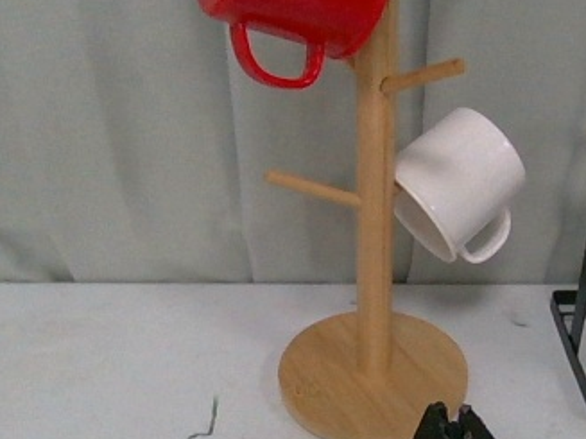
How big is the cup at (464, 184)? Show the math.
Real size ≈ 8.4 cm
Endpoints: (413, 236), (507, 142)
Apparent size = √((507 - 413)² + (236 - 142)²) = 133 px
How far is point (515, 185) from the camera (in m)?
0.424
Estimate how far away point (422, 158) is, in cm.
41.0
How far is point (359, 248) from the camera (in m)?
0.420
